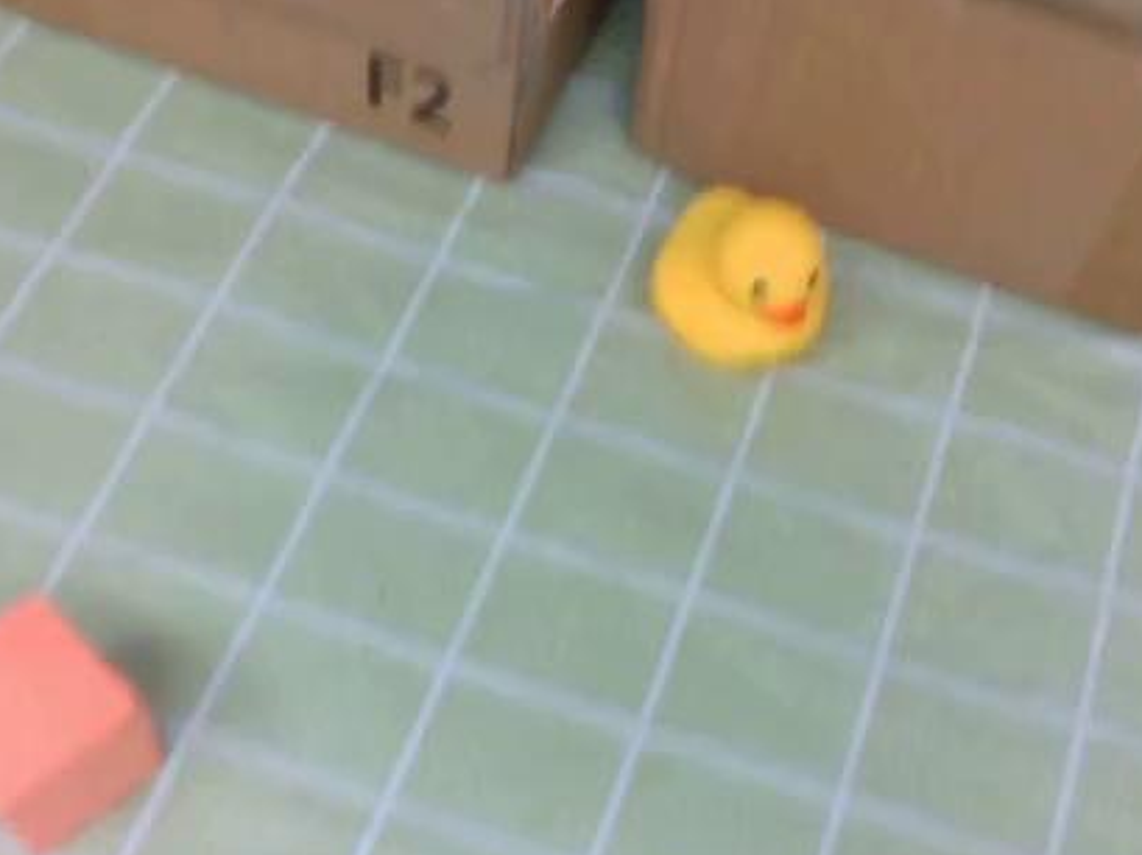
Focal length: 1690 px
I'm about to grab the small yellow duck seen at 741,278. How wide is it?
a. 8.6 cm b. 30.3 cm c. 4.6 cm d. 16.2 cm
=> c
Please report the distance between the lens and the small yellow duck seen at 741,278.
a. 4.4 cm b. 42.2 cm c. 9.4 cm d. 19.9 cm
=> b
